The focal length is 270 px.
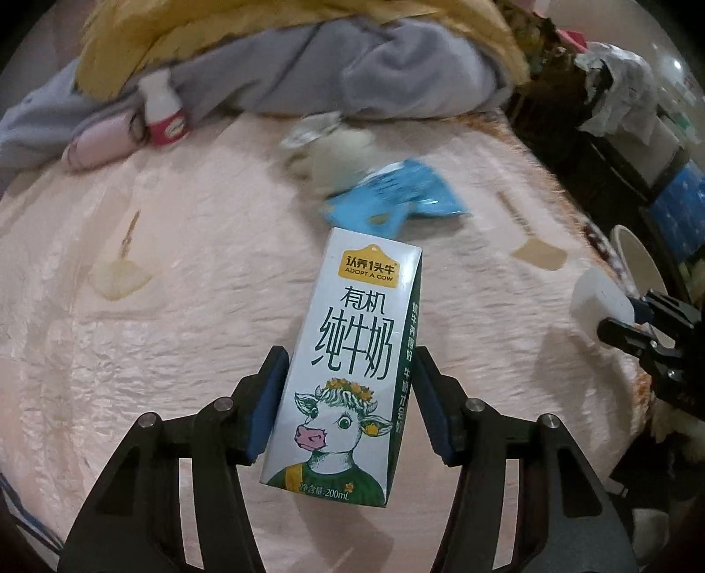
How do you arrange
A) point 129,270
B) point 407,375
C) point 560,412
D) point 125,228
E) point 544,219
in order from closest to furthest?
1. point 407,375
2. point 560,412
3. point 129,270
4. point 125,228
5. point 544,219

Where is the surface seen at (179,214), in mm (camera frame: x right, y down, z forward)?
(-154, -67, 205)

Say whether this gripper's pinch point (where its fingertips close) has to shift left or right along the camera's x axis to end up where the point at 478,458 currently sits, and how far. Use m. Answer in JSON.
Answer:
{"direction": "right", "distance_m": 0.033}

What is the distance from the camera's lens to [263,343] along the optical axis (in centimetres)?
16.0

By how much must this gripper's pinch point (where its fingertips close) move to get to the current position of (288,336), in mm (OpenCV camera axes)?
(-38, -5, 34)

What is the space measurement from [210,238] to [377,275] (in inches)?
5.92

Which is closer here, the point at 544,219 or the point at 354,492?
the point at 354,492

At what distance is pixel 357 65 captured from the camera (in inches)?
8.02

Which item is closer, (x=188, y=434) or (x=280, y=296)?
(x=188, y=434)

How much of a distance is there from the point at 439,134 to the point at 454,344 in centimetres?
26.6

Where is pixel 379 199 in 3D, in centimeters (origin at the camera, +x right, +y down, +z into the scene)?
(2.4, -6.9, 20.4)

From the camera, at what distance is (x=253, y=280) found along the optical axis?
0.603 feet

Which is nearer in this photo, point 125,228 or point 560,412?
point 560,412

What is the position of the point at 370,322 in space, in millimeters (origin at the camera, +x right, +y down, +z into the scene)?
(8, 14, 107)

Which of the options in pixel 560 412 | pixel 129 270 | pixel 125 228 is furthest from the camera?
pixel 125 228

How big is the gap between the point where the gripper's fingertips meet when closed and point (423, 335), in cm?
6.4

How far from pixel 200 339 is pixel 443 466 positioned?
16.9 cm

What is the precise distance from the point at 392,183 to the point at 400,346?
15.8 centimetres

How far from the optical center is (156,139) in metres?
0.24

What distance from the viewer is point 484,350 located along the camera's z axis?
0.17 meters

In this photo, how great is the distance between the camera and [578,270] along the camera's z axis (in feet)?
0.67

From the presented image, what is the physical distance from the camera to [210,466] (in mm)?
49

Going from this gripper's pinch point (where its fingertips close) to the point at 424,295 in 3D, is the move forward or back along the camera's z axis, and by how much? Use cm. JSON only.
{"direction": "forward", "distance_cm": 5.7}

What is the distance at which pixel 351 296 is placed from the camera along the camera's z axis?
0.368 ft

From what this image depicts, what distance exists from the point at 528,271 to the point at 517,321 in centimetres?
5.7

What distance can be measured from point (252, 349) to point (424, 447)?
0.12 m

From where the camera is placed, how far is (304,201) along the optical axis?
0.22m
